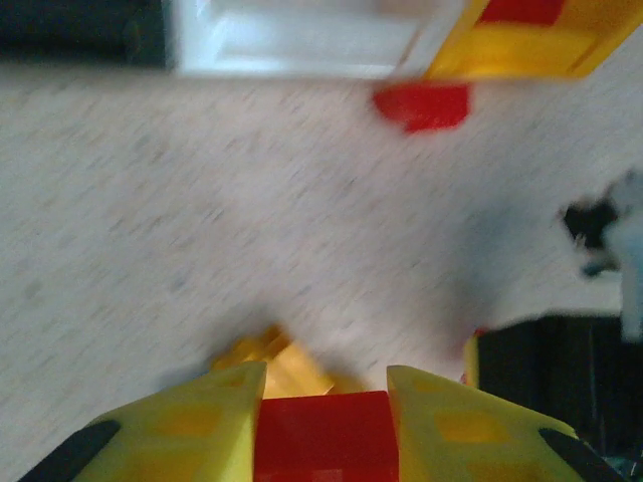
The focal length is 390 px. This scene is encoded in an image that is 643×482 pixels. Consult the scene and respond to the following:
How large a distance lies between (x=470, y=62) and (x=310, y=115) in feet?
0.292

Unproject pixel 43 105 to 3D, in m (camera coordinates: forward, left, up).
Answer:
(0.171, 0.123, 0.059)

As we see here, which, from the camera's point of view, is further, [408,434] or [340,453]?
[340,453]

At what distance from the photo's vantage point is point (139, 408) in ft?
0.223

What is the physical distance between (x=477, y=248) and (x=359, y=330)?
10.4 cm

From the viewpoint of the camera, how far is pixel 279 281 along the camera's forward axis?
22.7 cm

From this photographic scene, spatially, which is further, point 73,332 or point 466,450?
point 73,332

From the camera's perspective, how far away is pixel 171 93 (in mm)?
188

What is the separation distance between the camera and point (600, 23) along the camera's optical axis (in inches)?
8.66

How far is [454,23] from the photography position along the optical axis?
178 mm

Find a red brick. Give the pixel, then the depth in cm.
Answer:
[324,434], 8.6 cm

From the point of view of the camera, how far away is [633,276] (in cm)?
17.3

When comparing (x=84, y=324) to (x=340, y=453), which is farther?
(x=84, y=324)

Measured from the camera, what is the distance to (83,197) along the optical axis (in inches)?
7.21

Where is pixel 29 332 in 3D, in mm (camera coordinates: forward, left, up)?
(185, 140, -44)

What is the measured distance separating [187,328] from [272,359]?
5.1 cm

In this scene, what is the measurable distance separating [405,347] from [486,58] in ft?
0.606

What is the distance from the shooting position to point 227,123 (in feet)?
0.657
